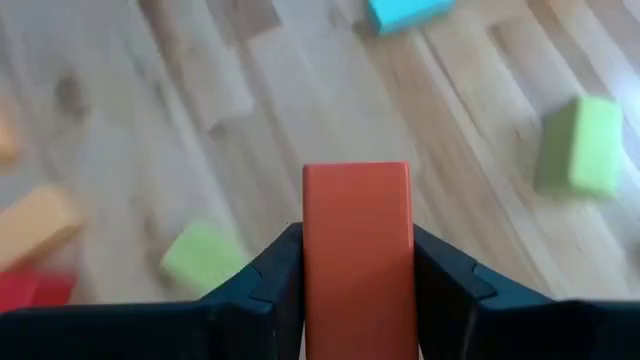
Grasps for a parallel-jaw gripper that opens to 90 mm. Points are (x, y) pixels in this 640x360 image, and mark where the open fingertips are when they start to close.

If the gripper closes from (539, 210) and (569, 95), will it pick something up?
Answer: Yes

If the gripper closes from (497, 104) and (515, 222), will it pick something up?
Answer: No

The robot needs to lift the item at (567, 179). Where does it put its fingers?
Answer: [[550, 98], [582, 212]]

